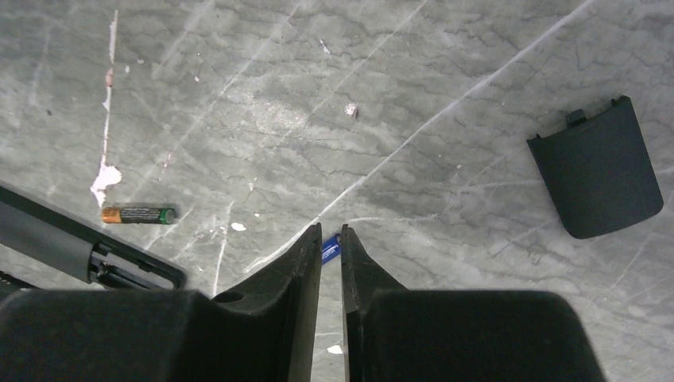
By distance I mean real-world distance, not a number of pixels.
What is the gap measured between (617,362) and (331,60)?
229 millimetres

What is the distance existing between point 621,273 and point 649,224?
0.096 feet

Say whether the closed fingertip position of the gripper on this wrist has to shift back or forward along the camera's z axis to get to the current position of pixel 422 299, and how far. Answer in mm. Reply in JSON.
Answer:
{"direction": "back", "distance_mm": 116}

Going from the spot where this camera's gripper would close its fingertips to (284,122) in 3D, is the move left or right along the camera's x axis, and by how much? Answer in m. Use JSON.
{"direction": "left", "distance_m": 0.023}

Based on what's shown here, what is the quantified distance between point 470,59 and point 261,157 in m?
0.107

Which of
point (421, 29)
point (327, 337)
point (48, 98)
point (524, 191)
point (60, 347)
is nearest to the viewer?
point (60, 347)

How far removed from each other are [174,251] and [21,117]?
0.362 feet

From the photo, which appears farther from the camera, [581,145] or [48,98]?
[48,98]

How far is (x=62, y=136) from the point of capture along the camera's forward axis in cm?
19.1

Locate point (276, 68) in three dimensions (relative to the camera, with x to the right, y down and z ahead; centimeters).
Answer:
(-3.0, -5.4, 15.4)

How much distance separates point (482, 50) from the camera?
13.8 cm

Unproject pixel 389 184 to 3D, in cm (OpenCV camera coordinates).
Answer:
(2.3, -0.3, 17.0)

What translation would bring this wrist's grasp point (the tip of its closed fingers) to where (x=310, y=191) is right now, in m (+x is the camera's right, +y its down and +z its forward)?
(-0.011, -0.018, 0.030)

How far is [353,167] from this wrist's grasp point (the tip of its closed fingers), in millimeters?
37

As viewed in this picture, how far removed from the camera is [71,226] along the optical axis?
0.212 meters

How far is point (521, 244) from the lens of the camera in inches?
6.80

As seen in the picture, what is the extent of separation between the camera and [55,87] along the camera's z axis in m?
0.178

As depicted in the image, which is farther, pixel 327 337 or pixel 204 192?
pixel 327 337

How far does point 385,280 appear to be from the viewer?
0.086 meters

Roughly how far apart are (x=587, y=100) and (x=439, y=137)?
6.0 cm

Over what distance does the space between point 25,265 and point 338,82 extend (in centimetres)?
26.7

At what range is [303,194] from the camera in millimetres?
181

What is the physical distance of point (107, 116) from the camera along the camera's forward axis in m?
0.180

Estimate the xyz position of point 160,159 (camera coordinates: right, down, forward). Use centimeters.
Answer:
(-9.9, -1.6, 18.6)

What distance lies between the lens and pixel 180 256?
0.709 ft

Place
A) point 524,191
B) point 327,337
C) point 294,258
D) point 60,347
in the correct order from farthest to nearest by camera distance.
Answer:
point 327,337, point 524,191, point 294,258, point 60,347
